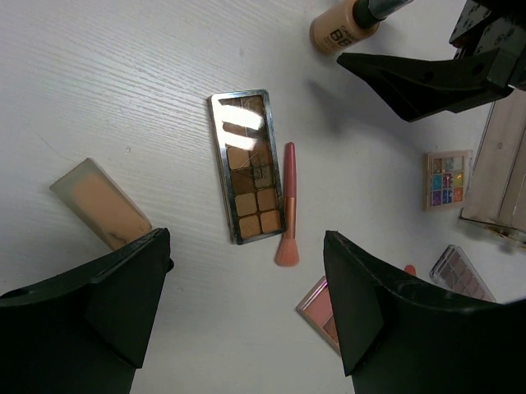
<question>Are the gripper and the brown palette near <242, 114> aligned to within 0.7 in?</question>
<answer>no</answer>
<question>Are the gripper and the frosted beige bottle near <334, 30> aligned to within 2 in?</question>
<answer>no</answer>
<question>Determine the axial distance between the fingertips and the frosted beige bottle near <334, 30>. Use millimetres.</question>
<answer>197 mm</answer>
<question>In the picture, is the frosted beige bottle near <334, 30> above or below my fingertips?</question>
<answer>above</answer>
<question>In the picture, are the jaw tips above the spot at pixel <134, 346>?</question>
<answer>yes</answer>
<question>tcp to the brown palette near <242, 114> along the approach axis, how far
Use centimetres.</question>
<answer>15.0 cm</answer>
